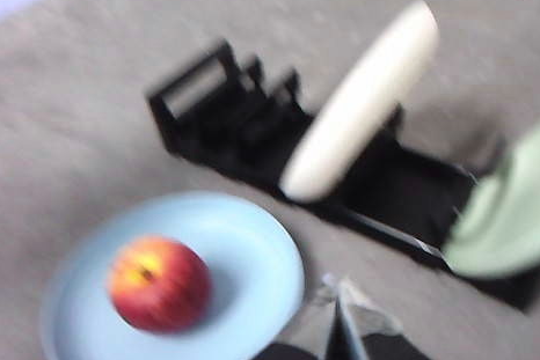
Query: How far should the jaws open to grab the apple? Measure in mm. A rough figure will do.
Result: 76 mm
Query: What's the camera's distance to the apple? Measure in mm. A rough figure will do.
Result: 375 mm
